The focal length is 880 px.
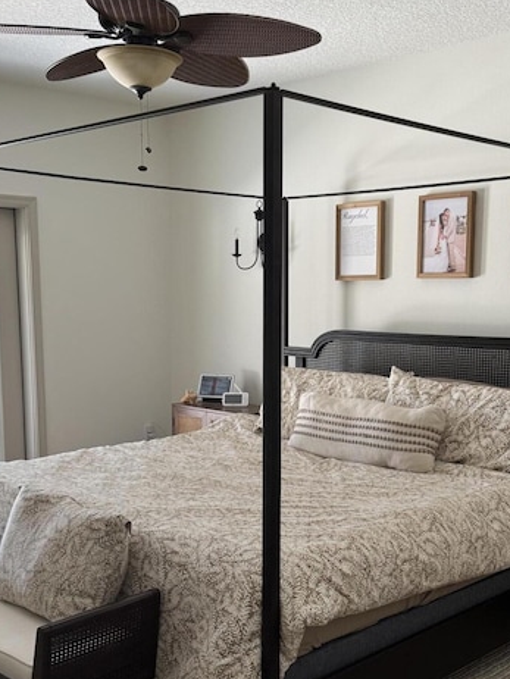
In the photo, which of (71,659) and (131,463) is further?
(131,463)

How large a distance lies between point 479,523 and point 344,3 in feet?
7.59

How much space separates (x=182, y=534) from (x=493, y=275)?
245 centimetres

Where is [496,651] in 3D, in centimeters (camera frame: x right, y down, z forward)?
(100, 129, 353)

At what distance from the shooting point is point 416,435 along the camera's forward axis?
393cm

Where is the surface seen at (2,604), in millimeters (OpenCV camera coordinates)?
(-867, 911, 2991)

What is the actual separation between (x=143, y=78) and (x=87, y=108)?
3.07 metres

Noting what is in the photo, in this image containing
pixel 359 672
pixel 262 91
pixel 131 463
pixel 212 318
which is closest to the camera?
pixel 262 91

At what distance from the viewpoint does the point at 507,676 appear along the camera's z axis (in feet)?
10.9

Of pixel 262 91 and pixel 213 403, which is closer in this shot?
pixel 262 91

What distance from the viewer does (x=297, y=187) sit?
217 inches

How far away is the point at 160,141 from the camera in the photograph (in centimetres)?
632

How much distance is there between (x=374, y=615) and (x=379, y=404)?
1515 mm

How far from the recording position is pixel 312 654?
2.58 meters

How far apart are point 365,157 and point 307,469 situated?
2.06 meters

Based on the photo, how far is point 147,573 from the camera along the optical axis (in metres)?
2.78

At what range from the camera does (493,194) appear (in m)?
4.52

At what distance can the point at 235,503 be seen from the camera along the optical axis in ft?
10.8

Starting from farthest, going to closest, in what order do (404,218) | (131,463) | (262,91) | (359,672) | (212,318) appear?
(212,318)
(404,218)
(131,463)
(359,672)
(262,91)

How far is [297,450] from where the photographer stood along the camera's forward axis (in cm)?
428

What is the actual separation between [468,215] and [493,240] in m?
0.19

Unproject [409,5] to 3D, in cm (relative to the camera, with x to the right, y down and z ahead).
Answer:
(68, -146, 394)
